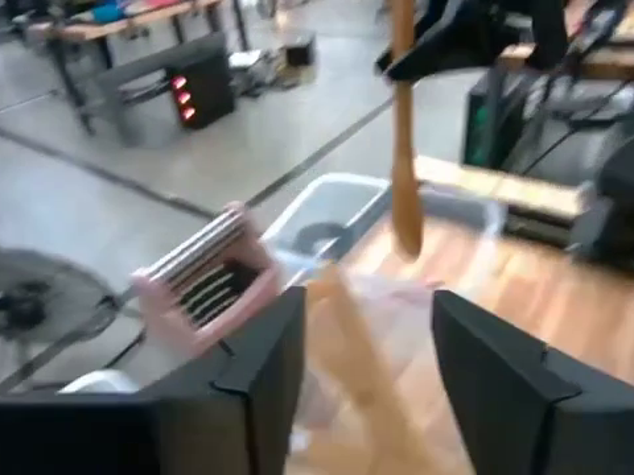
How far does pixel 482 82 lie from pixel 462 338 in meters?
2.224

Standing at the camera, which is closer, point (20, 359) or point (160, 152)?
point (20, 359)

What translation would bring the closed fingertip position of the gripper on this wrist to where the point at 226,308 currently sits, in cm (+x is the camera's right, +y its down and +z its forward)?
(-9.0, 3.9, 25.3)

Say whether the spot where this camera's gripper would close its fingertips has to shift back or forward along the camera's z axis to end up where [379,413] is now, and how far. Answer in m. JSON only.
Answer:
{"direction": "forward", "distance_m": 0.264}

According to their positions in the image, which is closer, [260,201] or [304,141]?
[260,201]

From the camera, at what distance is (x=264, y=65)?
13.227 ft

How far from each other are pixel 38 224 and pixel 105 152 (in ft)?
3.074

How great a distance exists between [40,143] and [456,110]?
11.102 ft

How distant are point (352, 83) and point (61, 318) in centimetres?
309.0

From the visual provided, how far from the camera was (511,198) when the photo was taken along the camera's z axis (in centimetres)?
74.8

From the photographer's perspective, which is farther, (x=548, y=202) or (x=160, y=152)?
(x=160, y=152)

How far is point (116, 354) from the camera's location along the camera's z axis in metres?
1.724

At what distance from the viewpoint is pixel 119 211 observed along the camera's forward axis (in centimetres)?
262.4

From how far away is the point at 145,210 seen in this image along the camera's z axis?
2.600 m

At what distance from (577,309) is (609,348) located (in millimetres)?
67

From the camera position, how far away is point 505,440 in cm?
7.0

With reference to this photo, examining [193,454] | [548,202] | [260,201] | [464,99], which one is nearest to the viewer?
[193,454]

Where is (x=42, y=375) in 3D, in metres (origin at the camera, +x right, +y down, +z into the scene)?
(-1.071, 0.540, 1.690)

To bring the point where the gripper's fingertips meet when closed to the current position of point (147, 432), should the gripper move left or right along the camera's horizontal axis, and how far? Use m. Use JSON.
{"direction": "left", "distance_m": 0.028}

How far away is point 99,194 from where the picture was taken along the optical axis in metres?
2.823

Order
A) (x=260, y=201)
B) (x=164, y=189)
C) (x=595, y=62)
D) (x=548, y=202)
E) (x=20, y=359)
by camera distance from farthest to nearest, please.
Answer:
(x=164, y=189), (x=260, y=201), (x=20, y=359), (x=595, y=62), (x=548, y=202)

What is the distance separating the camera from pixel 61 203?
2789mm

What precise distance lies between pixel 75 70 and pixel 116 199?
1.576 metres

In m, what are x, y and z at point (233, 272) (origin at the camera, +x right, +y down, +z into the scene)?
(-0.077, 0.032, 0.396)

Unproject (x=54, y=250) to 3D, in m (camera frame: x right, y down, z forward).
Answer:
(-1.442, 0.069, 2.388)

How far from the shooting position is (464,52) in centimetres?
31.7

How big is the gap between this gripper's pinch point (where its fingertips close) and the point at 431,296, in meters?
0.333
